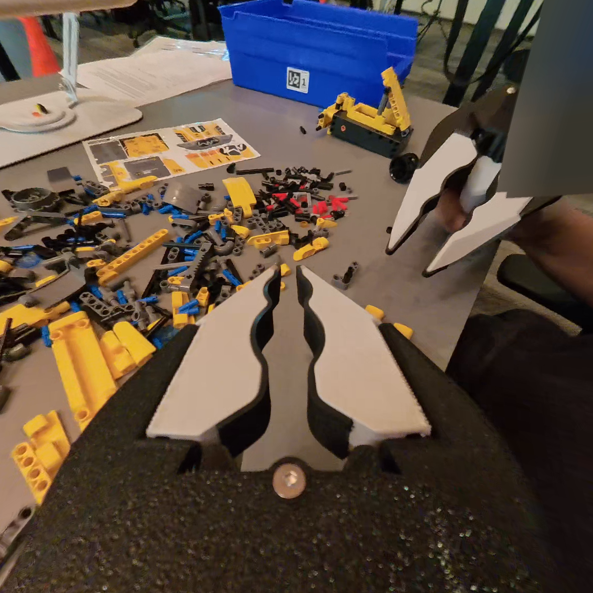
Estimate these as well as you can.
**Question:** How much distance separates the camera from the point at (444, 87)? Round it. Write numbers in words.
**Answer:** Two hundred eighty-nine centimetres.

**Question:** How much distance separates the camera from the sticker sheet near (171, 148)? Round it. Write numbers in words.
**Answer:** Thirty-seven centimetres.

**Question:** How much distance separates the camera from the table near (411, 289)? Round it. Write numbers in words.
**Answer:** Twenty-six centimetres.

